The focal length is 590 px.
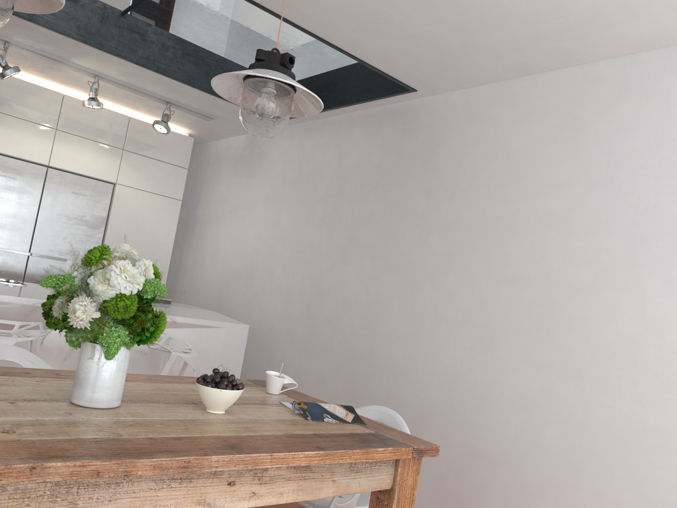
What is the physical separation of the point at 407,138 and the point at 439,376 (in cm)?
153

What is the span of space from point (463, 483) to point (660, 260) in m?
1.47

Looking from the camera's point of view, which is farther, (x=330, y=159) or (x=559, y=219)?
(x=330, y=159)

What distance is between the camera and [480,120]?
11.1ft

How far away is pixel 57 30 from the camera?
370 centimetres

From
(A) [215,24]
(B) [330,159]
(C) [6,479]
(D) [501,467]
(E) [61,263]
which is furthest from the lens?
(E) [61,263]

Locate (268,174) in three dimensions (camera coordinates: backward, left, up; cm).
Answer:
(-500, 59, 67)

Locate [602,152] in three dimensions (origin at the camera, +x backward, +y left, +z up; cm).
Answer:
(-280, -126, 48)

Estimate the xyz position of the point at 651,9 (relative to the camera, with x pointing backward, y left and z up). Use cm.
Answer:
(-239, -128, 100)

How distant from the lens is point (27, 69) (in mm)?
4609

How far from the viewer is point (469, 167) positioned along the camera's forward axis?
133 inches

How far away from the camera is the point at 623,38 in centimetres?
265

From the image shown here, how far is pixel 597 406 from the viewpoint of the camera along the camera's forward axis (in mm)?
2597

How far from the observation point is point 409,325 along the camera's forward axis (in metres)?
3.51

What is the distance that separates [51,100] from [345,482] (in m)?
4.40

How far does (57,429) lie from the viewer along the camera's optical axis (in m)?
1.31

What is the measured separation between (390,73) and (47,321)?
2534 mm

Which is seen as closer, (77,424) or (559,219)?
(77,424)

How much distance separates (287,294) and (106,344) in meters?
2.98

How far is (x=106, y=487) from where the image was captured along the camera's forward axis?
1.21m

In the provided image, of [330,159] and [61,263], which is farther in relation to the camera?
[61,263]

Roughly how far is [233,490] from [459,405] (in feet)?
6.46

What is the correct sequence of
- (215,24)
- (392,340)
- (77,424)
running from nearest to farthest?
(77,424) < (392,340) < (215,24)
